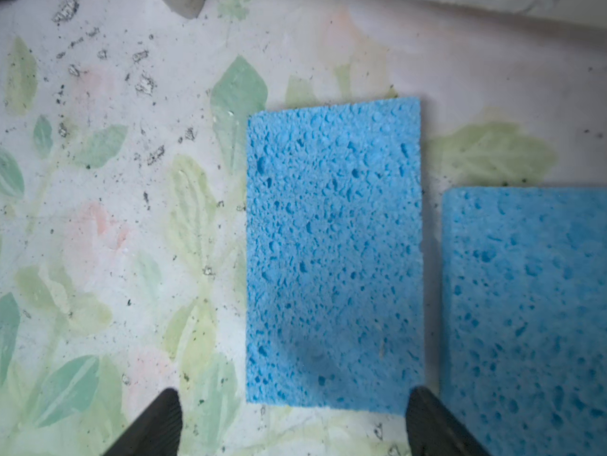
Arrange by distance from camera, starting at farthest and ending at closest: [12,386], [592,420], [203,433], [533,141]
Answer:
[12,386] → [203,433] → [533,141] → [592,420]

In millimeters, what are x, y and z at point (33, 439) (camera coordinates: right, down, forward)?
(-151, 110, 173)

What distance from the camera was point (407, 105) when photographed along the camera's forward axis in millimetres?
131

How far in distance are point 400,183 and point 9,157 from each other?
0.22m

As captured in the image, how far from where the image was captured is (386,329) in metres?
0.13

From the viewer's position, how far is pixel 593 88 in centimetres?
13.2

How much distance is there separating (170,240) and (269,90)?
87mm

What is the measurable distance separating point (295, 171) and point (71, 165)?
0.13m

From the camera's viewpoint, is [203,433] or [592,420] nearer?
[592,420]

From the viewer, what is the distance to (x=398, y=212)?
0.13 meters

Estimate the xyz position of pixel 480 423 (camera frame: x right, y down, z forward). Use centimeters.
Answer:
(6.6, 6.8, 12.1)

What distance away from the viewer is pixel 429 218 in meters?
0.14

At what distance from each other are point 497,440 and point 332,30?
0.17 metres

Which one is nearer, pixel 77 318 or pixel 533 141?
pixel 533 141

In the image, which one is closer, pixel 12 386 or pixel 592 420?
pixel 592 420

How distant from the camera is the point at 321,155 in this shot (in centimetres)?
13.7

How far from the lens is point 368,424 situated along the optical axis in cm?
14.4

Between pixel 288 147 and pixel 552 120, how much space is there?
0.363ft

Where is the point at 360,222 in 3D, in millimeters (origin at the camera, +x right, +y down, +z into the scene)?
(24, -2, 134)

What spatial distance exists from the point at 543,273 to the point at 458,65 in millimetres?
88

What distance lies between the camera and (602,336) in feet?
0.38

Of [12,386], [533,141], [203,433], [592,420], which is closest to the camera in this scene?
[592,420]

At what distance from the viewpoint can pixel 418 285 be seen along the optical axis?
0.420 ft
